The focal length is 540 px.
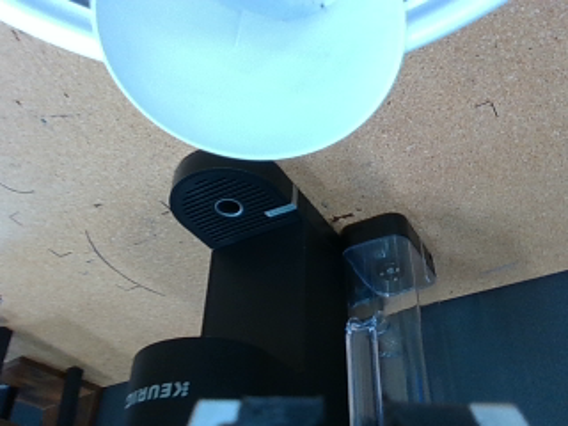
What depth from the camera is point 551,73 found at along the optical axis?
44.1cm

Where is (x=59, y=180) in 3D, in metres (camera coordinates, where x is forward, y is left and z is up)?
(0.559, 0.239, 0.033)

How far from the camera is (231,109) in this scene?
164mm

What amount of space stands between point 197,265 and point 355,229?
211 mm

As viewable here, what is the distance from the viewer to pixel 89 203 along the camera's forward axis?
1.927 feet

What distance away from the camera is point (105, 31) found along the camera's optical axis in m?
0.130

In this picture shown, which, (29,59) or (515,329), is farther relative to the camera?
(515,329)

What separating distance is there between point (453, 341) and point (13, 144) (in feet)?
1.828

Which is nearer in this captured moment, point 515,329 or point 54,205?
point 54,205

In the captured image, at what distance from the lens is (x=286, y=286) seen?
1.686ft

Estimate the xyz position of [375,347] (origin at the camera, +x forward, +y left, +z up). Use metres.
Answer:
(0.462, -0.070, -0.115)

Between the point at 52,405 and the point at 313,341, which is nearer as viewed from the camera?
the point at 313,341

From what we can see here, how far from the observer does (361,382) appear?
17.68 inches

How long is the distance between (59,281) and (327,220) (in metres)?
0.372

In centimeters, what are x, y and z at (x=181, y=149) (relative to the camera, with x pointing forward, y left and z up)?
(52.1, 10.7, 5.9)

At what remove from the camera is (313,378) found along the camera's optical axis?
0.460m

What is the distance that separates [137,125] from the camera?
49.7 cm

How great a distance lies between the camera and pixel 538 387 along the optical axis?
616 millimetres

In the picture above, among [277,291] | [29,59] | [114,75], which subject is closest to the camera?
[114,75]

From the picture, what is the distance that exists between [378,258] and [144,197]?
26.1cm

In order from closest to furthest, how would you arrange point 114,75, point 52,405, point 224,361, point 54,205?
point 114,75, point 224,361, point 54,205, point 52,405

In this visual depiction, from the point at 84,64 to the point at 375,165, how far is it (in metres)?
0.275

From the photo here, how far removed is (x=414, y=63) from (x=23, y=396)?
95.6 cm
